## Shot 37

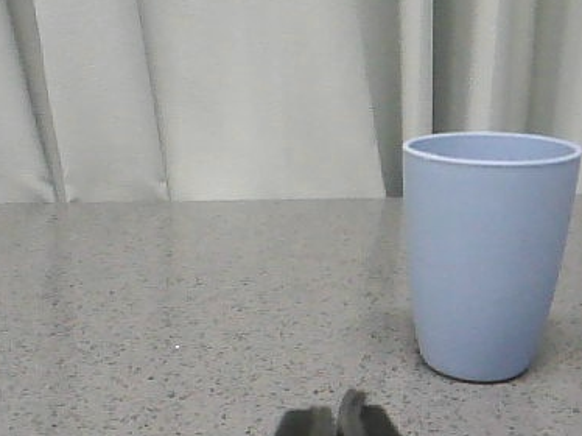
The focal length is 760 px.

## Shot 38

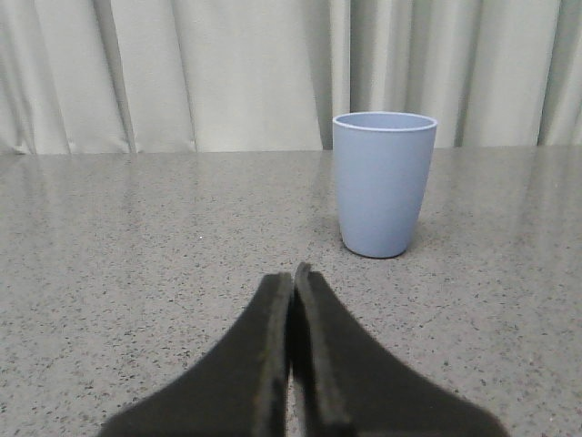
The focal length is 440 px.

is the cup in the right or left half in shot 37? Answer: Right
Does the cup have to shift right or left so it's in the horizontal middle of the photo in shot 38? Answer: Left
